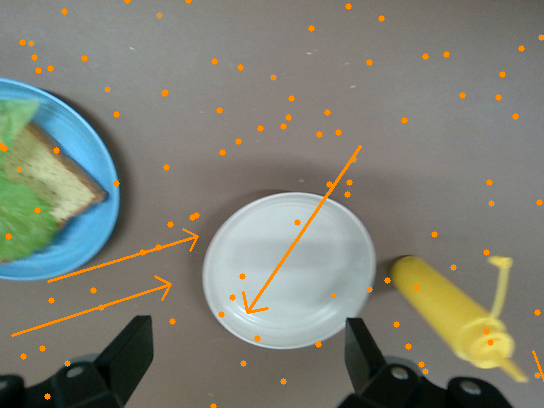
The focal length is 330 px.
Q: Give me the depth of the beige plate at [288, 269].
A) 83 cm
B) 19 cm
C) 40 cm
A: C)
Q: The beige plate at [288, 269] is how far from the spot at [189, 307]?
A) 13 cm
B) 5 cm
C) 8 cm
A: A)
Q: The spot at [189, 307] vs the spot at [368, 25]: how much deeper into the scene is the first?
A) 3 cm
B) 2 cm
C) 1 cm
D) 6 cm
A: D)
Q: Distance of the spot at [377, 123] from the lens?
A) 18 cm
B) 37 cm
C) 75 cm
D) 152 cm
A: B)
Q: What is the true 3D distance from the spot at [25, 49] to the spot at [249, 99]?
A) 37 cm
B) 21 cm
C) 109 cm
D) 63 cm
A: B)
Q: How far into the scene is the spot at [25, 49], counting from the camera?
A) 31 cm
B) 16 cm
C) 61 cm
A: A)
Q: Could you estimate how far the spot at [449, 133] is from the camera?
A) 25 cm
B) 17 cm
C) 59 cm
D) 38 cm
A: D)
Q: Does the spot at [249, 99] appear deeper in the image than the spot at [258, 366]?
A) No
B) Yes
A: A)
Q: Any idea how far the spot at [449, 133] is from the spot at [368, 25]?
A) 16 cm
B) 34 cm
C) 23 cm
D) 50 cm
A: A)
